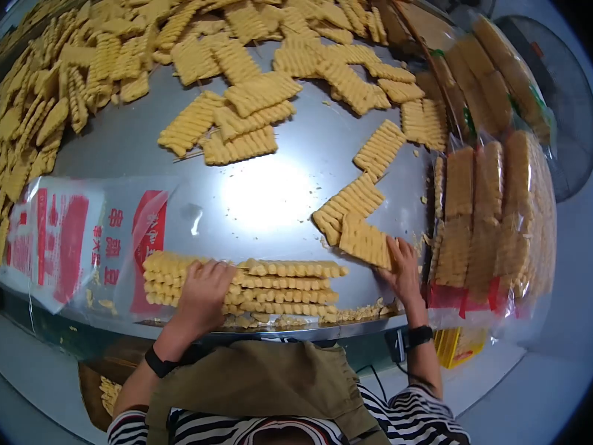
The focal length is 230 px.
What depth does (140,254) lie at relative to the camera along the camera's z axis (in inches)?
14.41

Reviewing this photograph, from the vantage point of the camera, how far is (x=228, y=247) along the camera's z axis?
41.3 centimetres

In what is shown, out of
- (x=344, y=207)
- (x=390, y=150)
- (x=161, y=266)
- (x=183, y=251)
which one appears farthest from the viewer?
(x=390, y=150)

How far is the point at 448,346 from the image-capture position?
109.8 centimetres

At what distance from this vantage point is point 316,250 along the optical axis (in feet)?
1.494

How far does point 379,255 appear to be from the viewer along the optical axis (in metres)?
0.444

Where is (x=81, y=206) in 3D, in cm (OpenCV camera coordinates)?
(-48.7, -3.8, 34.3)

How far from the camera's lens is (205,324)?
282 millimetres

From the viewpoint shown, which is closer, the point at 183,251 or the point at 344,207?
the point at 183,251

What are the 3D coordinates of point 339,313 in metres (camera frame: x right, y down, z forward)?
(0.091, 0.189, 0.444)

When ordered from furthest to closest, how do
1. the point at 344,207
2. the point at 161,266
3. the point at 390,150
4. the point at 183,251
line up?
the point at 390,150
the point at 344,207
the point at 183,251
the point at 161,266

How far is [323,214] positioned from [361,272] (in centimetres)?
15.5

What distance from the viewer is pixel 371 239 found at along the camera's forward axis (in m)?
0.443

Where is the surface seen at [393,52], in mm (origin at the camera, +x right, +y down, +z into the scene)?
(338, -565, 553)

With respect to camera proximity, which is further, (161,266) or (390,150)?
(390,150)

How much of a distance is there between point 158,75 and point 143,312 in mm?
553

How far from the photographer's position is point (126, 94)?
1.211 feet

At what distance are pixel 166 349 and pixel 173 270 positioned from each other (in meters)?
0.124

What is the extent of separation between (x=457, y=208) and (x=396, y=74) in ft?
1.303

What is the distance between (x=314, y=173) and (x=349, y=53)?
0.401 m

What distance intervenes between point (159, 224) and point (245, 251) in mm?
180

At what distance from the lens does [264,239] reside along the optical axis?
1.408ft

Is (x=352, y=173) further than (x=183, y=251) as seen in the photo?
Yes
